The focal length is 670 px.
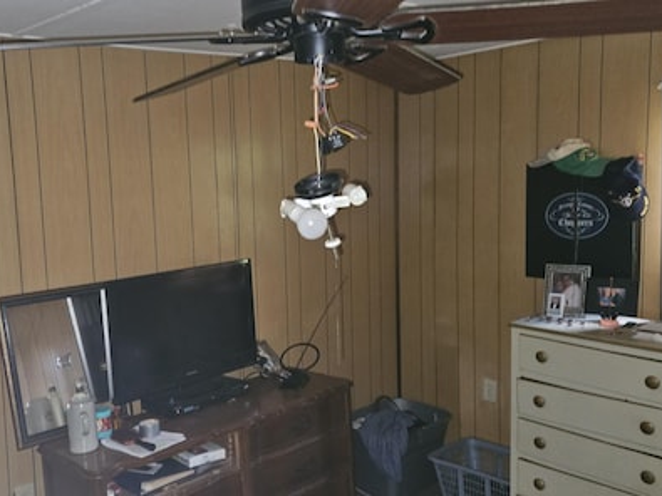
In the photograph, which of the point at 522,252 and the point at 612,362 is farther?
the point at 522,252

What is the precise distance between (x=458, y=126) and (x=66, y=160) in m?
1.98

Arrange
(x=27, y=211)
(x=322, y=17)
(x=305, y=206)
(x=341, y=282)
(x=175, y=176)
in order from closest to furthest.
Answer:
(x=322, y=17)
(x=305, y=206)
(x=27, y=211)
(x=175, y=176)
(x=341, y=282)

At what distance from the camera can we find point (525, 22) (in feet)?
4.65

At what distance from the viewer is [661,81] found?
111 inches

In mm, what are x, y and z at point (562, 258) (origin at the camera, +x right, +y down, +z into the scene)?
(1053, 50, 3190)

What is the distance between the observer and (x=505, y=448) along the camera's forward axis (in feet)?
11.1

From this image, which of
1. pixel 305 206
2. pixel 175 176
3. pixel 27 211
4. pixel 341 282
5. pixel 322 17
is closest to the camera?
pixel 322 17

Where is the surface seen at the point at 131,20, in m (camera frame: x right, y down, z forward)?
(-0.67, -0.76, 2.21)

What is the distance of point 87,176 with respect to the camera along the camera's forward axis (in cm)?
261

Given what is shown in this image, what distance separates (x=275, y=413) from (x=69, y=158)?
129 cm

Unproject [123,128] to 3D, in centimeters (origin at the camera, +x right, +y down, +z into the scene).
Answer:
(-85, -49, 270)

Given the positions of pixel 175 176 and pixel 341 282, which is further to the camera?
pixel 341 282

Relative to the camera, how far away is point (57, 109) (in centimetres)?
250

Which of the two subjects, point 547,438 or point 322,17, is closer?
point 322,17

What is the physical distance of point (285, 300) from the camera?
134 inches

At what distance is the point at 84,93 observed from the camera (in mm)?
2569

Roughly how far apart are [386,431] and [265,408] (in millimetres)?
810

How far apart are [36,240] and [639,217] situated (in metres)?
2.44

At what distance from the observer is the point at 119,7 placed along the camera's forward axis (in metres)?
2.04

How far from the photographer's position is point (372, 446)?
3257 mm

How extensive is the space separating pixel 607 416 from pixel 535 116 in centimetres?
139

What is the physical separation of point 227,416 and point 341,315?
121 cm
